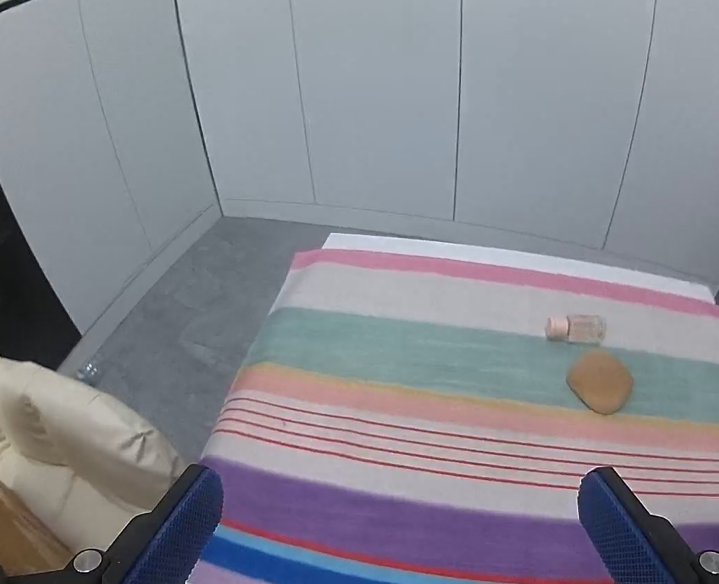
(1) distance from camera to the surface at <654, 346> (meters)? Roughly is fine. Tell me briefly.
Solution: Close to 0.38 m.
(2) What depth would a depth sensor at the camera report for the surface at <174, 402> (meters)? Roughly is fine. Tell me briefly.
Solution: 0.95 m or so.
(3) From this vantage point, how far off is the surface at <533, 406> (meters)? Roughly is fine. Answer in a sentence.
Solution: That's 0.35 m.
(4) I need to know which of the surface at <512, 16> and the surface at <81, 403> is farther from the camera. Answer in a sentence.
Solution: The surface at <512, 16> lies farther out.
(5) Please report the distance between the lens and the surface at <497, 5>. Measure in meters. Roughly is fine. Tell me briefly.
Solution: Depth: 0.83 m.
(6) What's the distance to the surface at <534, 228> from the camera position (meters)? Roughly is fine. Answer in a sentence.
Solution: I'd estimate 1.19 m.
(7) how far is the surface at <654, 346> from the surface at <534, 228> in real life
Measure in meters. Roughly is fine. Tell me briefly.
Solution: approx 0.87 m
